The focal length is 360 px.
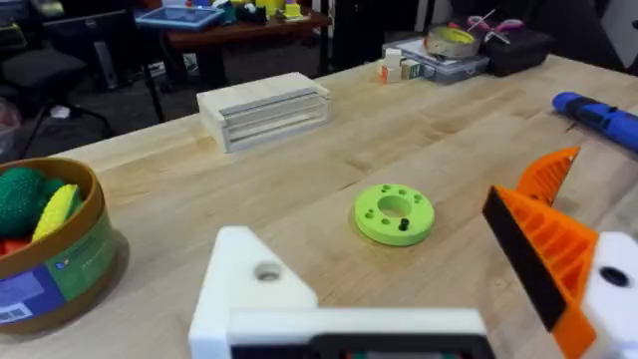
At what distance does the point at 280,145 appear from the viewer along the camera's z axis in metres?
0.55

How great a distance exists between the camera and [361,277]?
355mm

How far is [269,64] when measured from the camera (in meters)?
3.25

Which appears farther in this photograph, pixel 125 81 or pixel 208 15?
pixel 125 81

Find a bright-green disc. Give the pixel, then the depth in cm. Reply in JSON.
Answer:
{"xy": [393, 211], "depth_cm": 42.7}

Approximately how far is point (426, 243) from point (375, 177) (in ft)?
0.41

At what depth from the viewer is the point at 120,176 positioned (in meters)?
0.49

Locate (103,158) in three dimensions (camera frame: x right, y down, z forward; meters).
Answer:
(-0.307, -0.036, 0.523)

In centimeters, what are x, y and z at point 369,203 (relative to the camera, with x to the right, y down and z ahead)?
(6.0, 2.4, 41.2)

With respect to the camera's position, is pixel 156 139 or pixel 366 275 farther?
pixel 156 139

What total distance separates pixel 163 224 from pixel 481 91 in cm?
61.9

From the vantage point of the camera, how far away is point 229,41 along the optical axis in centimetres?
141.1

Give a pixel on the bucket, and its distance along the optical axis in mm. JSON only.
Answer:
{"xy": [41, 248], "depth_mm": 264}

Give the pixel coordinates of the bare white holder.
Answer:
[253, 284]

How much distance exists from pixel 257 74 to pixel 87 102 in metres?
1.30

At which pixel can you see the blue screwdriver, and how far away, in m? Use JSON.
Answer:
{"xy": [598, 113], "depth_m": 0.562}

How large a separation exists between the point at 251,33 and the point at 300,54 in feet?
6.99

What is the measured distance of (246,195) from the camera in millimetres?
454

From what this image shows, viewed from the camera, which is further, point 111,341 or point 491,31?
point 491,31

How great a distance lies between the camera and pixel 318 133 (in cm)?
57.8

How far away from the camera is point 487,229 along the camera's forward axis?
16.01 inches
